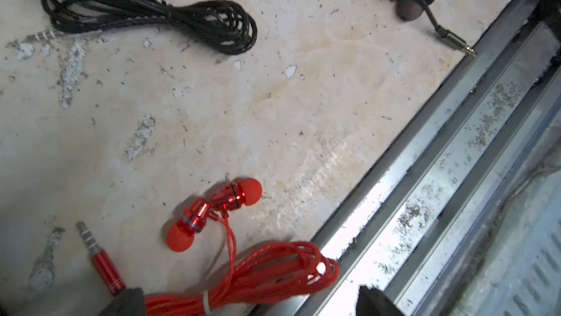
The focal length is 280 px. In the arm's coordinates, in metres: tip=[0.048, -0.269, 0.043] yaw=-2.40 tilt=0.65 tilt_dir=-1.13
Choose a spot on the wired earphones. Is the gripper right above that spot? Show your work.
Wired earphones: at (274, 272)
Where the gripper would land: (242, 276)
Error right in the picture: about 0.015 m
Error up in the picture: about 0.001 m
Picture right, in the arm's axes = (cos(yaw), sin(yaw)) = (cos(-2.40), sin(-2.40)) = (-0.737, -0.675)
Picture up, in the arm's axes = (-sin(yaw), cos(yaw)) = (0.675, -0.737)
Move = error right * picture right + error up * picture up = 0.015 * (-0.737, -0.675) + 0.001 * (0.675, -0.737) = (-0.010, -0.011) m
New position = tip + move = (0.048, -0.269) + (-0.010, -0.011) = (0.038, -0.280) m
Distance to move = sqrt((-0.010)^2 + (-0.011)^2) = 0.015 m
Lined up (within 0.02 m)? 0.015 < 0.02, so yes
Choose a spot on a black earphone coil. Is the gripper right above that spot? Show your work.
Black earphone coil: at (139, 8)
Where the gripper would land: (242, 276)
Error right in the picture: about -0.047 m
Error up in the picture: about 0.108 m
Picture right, in the arm's axes = (cos(yaw), sin(yaw)) = (cos(-2.40), sin(-2.40)) = (-0.737, -0.675)
Picture up, in the arm's axes = (-sin(yaw), cos(yaw)) = (0.675, -0.737)
Move = error right * picture right + error up * picture up = -0.047 * (-0.737, -0.675) + 0.108 * (0.675, -0.737) = (0.108, -0.048) m
New position = tip + move = (0.048, -0.269) + (0.108, -0.048) = (0.156, -0.317) m
Distance to move = sqrt(0.108^2 + (-0.048)^2) = 0.118 m
Lined up (within 0.02 m)? 0.118 >= 0.02, so no
